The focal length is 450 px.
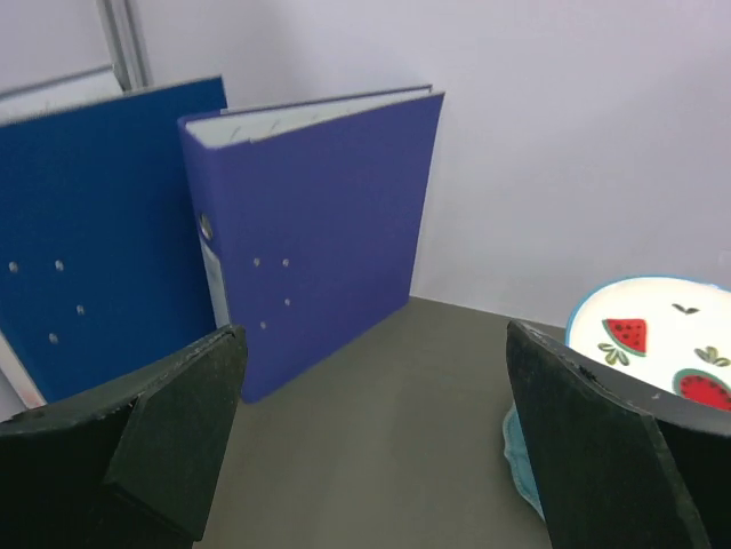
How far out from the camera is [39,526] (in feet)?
0.21

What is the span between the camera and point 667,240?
1.837ft

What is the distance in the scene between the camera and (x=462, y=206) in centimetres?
59.3

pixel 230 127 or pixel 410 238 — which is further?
pixel 410 238

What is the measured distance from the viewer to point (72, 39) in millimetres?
486

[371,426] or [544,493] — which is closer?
[544,493]

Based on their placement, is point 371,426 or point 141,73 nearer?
point 371,426

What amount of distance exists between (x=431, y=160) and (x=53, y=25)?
431mm

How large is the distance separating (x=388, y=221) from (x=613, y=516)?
475 mm

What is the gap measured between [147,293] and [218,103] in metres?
0.22

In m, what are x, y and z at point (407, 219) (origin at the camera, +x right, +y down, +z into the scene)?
(0.046, -0.071, 0.569)

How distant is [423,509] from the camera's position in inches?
17.55

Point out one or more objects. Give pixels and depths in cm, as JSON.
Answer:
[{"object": "white plate", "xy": [663, 344], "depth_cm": 31.9}]

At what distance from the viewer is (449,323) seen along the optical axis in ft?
2.17

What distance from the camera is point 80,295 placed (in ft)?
1.43

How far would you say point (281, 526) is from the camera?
0.42 metres

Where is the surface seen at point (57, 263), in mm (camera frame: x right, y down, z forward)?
(-287, -11, 404)

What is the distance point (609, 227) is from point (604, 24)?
9.34 inches
